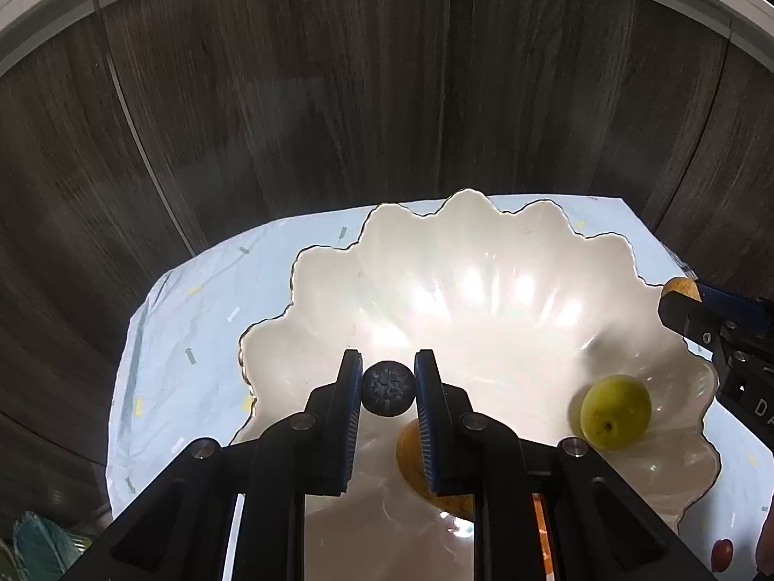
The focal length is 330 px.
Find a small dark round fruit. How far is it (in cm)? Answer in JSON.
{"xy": [387, 386], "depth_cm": 10.4}
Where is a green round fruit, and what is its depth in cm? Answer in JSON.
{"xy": [614, 411], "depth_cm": 14.3}
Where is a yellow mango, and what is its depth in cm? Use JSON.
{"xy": [411, 458], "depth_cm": 14.5}
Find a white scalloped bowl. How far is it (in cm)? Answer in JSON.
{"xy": [445, 244], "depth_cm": 22.9}
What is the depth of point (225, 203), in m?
0.333
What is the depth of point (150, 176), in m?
0.248
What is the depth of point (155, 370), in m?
0.204
